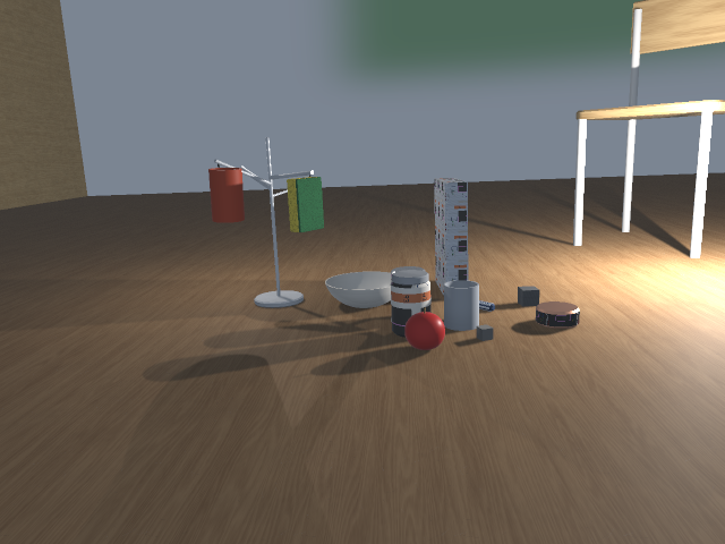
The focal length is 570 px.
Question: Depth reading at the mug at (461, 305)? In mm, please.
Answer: 1132

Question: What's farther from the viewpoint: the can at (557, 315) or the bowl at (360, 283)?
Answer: bowl

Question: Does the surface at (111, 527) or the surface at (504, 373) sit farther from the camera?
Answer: surface at (504, 373)

